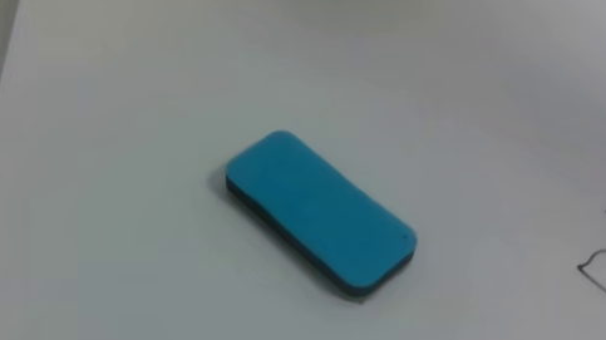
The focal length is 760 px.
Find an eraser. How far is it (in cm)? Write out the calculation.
Pixel: (319, 212)
Edge pixels: (247, 149), (394, 275)
Apparent span = sqrt((394 - 247)^2 + (275 - 149)^2) = 194 px
True span ≈ 10.5 cm
Distance = focal length * true span / apparent span = 760 * 10.5 / 194 = 41.1 cm
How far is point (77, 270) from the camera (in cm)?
38.5
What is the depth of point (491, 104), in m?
0.44
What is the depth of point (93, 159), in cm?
41.9
